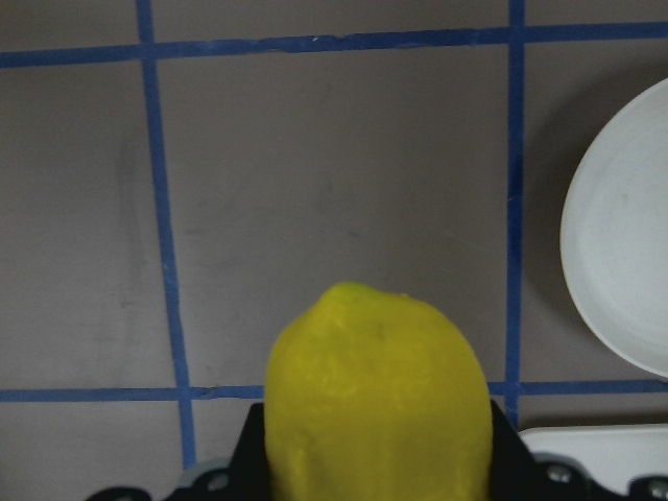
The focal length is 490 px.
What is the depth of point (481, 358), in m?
0.345
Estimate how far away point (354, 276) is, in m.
0.337
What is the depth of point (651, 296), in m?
0.328
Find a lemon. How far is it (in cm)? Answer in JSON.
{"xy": [379, 409], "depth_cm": 11.3}
